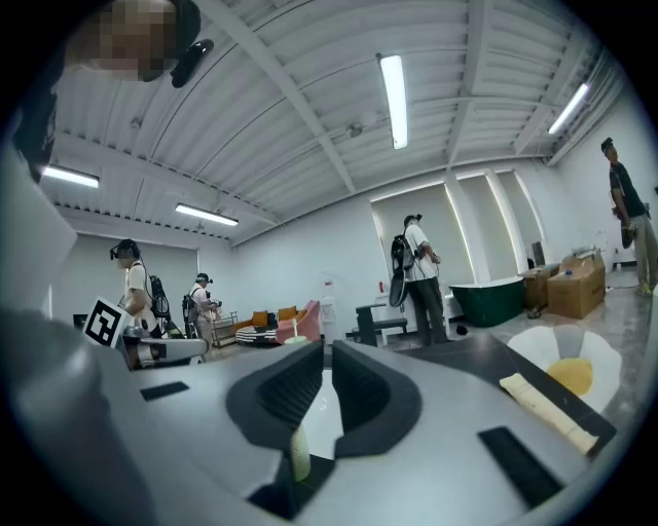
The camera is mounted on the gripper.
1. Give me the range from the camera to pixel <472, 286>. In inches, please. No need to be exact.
68
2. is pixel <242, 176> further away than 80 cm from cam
Yes.
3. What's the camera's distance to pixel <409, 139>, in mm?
1812
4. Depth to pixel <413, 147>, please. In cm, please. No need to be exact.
198
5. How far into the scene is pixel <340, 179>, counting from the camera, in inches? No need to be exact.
104
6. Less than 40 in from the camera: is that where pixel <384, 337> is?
No.
